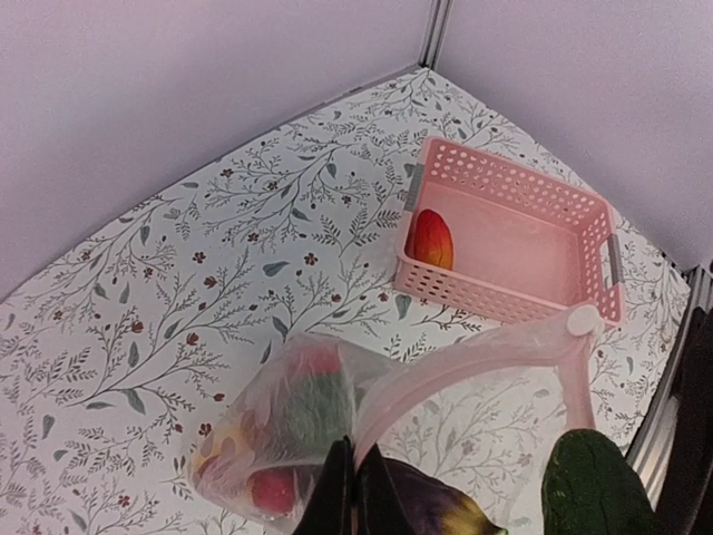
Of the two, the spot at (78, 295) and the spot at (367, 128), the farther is the spot at (367, 128).
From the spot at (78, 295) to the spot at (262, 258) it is 25.6 cm.
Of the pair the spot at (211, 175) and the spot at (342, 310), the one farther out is the spot at (211, 175).
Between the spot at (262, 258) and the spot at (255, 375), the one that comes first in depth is the spot at (255, 375).
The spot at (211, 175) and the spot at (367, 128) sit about 26.3 cm from each other.
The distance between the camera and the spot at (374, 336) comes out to 42.3 cm.
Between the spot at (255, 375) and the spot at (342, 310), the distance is 12.3 cm.
